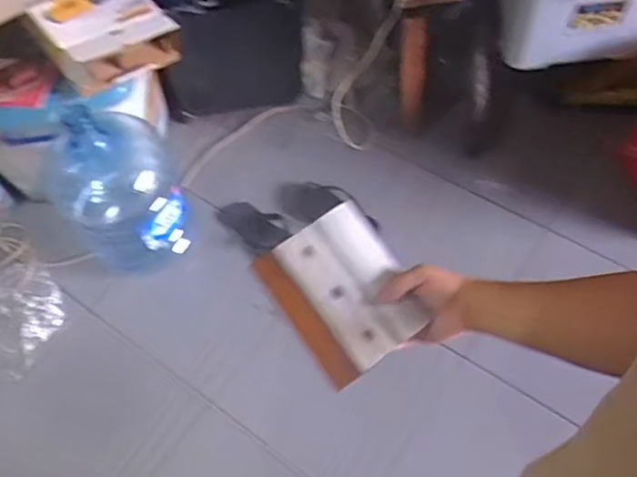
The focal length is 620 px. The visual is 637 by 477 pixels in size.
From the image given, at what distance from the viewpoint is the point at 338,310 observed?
612 millimetres

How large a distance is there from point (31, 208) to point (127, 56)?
0.593 m

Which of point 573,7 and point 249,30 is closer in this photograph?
point 573,7

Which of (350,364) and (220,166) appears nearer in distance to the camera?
(350,364)

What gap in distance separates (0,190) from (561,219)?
4.808 feet

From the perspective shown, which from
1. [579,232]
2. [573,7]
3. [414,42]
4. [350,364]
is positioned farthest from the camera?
[579,232]

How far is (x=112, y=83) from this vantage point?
4.489ft

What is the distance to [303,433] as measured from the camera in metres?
1.362

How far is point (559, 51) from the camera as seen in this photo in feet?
4.786

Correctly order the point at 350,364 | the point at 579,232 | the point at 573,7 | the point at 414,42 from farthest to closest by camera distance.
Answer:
the point at 579,232
the point at 414,42
the point at 573,7
the point at 350,364

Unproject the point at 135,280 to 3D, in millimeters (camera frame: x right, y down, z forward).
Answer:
(-469, 108, 1587)

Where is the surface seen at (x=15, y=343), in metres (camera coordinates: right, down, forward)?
(-0.708, 0.246, 1.453)

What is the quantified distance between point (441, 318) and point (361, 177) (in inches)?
45.21

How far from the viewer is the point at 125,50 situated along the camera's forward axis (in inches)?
53.28

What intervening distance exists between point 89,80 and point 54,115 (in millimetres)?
109

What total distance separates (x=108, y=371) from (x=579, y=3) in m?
1.303

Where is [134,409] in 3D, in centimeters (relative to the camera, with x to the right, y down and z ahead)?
(-41.3, 38.3, 139.2)

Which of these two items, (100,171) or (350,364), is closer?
(350,364)

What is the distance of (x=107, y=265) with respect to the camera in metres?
1.543

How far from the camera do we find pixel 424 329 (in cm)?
63.0

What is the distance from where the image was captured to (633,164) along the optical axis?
1.445 metres

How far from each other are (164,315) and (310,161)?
1.897 feet

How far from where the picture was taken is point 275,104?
1.825 m
